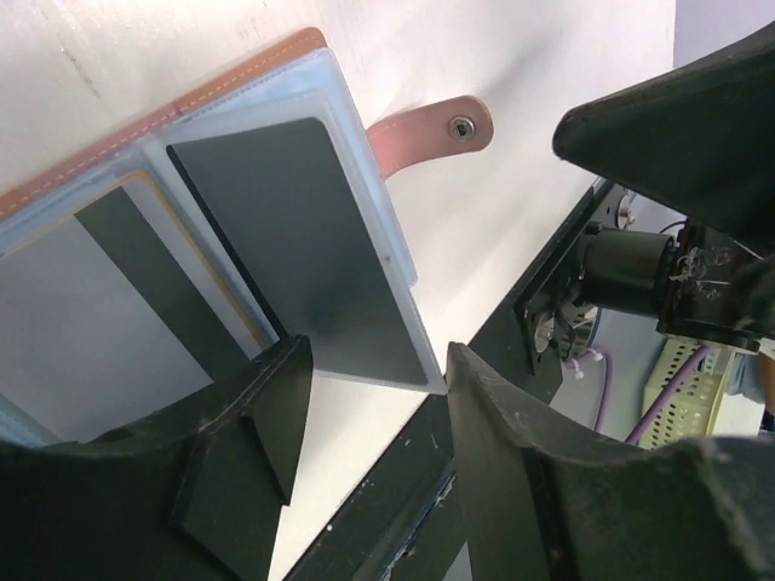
Would lining up on the grey card at [303, 242] mean heading right?
1) No 2) Yes
1)
Along the direction of approach, how far does the grey card at [303, 242] lie ahead of the tips?
0.6 cm
